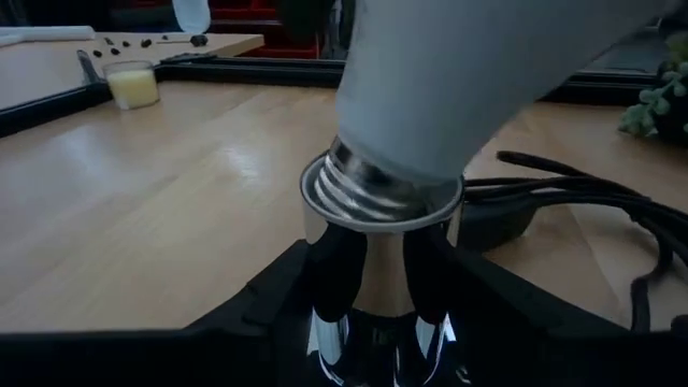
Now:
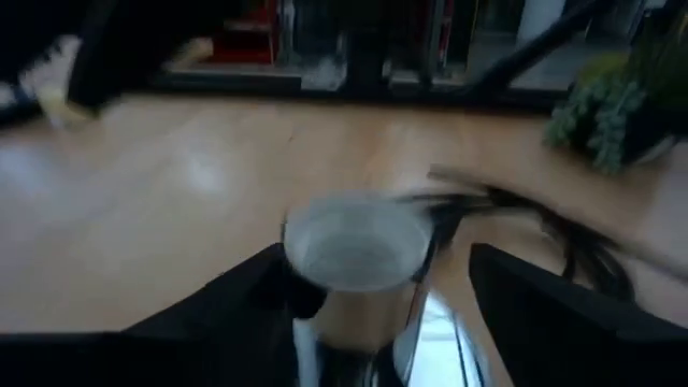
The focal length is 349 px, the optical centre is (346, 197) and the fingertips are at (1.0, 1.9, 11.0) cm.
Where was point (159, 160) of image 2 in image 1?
[208, 144]
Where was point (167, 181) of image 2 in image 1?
[214, 165]
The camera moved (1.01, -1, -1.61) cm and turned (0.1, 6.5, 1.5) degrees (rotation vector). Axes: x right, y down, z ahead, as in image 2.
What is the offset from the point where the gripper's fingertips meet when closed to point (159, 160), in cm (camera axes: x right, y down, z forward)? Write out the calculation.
Match in image 1: (208, 144)
Lens distortion: small
Corrected for the turn = (208, 144) rotated by (-0.1, -6.5, -1.5) degrees = (158, 146)
Shift in y = 146 − 160 = -14 px
Pixels from centre = 146 − 197 = -51 px
Depth = (focal length × move down − pixels from centre × move ahead) / shift = (349 × (-1) − (-51) × (-1.61)) / (-14) = (-349 − 82.11) / (-14) = -431.11 / (-14) = 30.8 cm
Right of the camera = (x − centre x) × depth / focal length = (159 − 346) × 30.8 / 349 = -16.5 cm
Down from the camera = (y − centre y) × depth / focal length = (160 − 197) × 30.8 / 349 = -3.3 cm
From the fingertips = (right, down, depth) − fingertips = (-16.5, -3.3, 30.8) − (1.0, 1.9, 11.0) = (-17.5, -5.2, 19.8) cm
Would closing now pinch that exact spot? no
